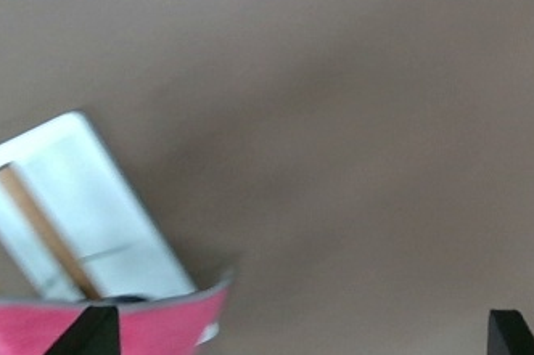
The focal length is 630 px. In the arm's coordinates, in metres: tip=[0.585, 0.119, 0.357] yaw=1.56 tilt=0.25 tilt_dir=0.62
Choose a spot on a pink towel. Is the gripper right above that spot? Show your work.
Pink towel: pixel (15, 328)
Going straight down, the gripper lands at: (268, 40)
Gap right in the picture ≈ -0.168 m
Gap up in the picture ≈ -0.142 m
Picture right, in the arm's axes = (cos(yaw), sin(yaw)) = (cos(1.56), sin(1.56)) = (0.011, 1.000)
Picture up, in the arm's axes = (-sin(yaw), cos(yaw)) = (-1.000, 0.011)
Move = gap right × picture right + gap up × picture up = -0.168 × (0.011, 1.000) + (-0.142) × (-1.000, 0.011) = (0.140, -0.170) m
New position = tip + move = (0.585, 0.119) + (0.140, -0.170) = (0.725, -0.051) m
Length of the move = √(0.140² + (-0.170)²) = 0.220 m
Lined up (within 0.02 m)? 0.220 ≥ 0.02, so no
